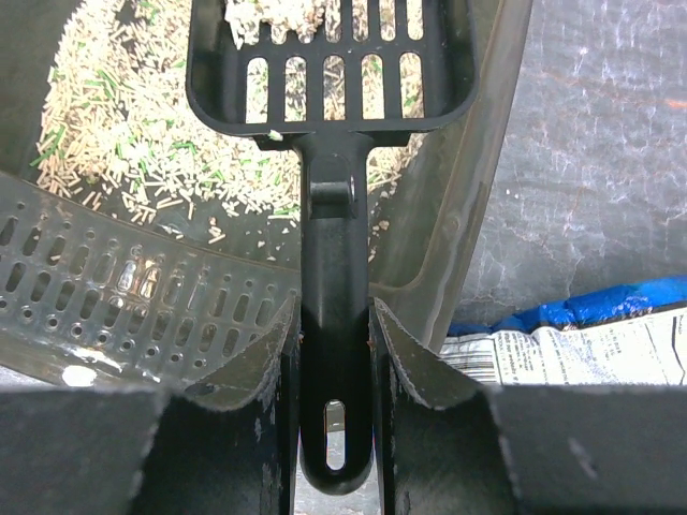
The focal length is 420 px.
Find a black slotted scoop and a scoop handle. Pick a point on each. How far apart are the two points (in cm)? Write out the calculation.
Black slotted scoop: at (333, 147), depth ≈ 13.9 cm
Scoop handle: at (335, 351), depth ≈ 13.0 cm
Offset in the image plane ≈ 6.6 cm
Depth offset = 13.9 - 13.0 = 0.9 cm
Distance = sqrt(offset in the image plane^2 + depth offset^2) = sqrt(6.6^2 + 0.9^2) = 6.7 cm
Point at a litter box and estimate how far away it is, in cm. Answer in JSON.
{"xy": [103, 294], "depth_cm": 17.5}
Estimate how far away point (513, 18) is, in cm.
19.8
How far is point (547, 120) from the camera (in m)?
0.306
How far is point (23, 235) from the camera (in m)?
0.172
